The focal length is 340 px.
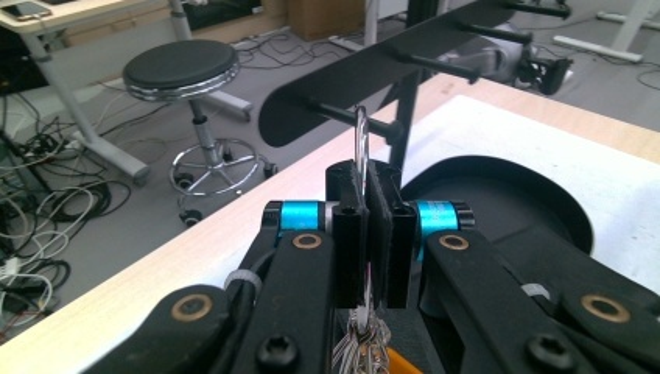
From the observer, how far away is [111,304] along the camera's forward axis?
287 millimetres

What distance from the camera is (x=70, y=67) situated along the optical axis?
1324 millimetres

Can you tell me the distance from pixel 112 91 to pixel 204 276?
6.951 feet

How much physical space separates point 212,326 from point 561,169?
436 mm

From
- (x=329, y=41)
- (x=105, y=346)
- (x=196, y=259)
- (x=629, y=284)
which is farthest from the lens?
(x=329, y=41)

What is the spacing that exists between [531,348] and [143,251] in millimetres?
1254

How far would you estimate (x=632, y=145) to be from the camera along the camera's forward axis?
427 mm

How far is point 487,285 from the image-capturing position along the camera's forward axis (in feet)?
0.20

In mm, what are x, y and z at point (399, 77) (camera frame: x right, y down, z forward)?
(37, -58, 179)

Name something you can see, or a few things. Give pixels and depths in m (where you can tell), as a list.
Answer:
- peg (338, 117): 0.132 m
- metal key ring (361, 134)

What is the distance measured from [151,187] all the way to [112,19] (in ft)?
2.36

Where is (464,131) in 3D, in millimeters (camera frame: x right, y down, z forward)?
(176, -72, 441)

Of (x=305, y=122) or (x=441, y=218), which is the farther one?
(x=305, y=122)

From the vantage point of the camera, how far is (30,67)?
1.89 m

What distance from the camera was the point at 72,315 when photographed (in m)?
0.28

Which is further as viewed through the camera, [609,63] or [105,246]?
[609,63]

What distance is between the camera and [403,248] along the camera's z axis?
3.21 inches

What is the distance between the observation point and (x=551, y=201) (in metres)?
0.33
